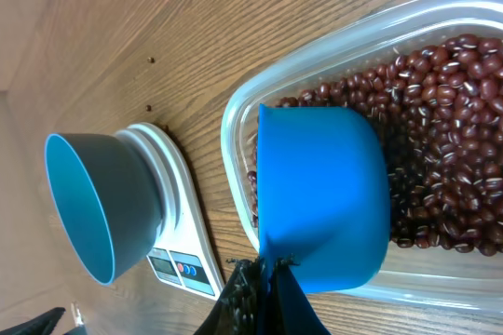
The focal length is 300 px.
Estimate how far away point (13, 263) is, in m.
0.881
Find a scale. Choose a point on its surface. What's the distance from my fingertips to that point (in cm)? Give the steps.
Where the fingertips would meet: pixel (269, 277), depth ≈ 9.5 cm
Scale: pixel (183, 261), depth ≈ 36.6 cm
Ahead = object depth − fingertip depth = 36.6 − 9.5 = 27.1 cm
Right of the fingertips ≈ -10.6 cm
Down from the fingertips ≈ 8.2 cm
Distance = √(ahead² + right² + down²) = √(27.1² + (-10.6)² + 8.2²) = 30.2 cm
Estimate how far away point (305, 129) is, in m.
0.117
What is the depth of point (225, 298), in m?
0.068
